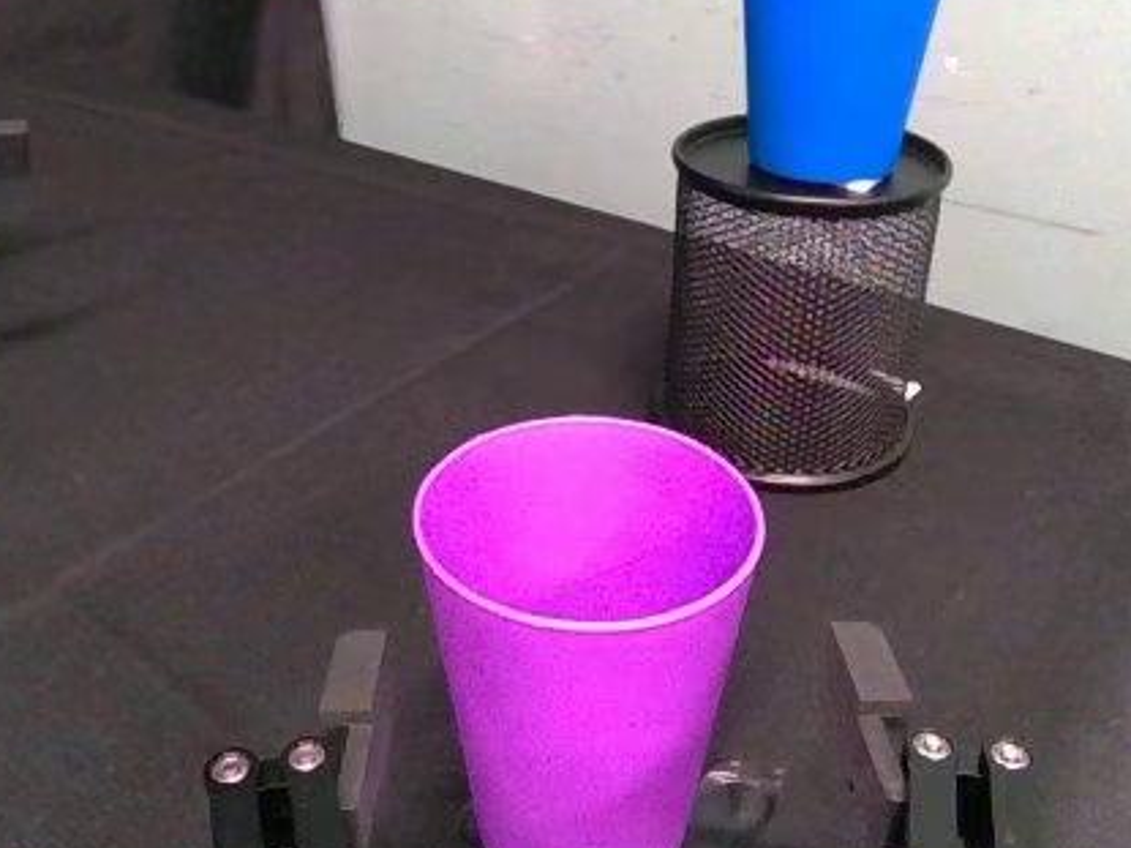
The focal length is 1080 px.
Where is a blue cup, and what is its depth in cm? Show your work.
Pixel: (851, 25)
Opposite edges: (741, 29), (929, 35)
Span in the image = sqrt((929 - 741)^2 + (35 - 29)^2) = 188 px
Physical span: about 5.1 cm
Distance = focal length * physical span / span in the image = 1080 * 5.1 / 188 = 29.3 cm
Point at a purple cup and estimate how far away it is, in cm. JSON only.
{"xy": [592, 647], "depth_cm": 16.4}
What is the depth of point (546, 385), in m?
0.400
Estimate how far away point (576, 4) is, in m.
0.865
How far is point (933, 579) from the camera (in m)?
0.302
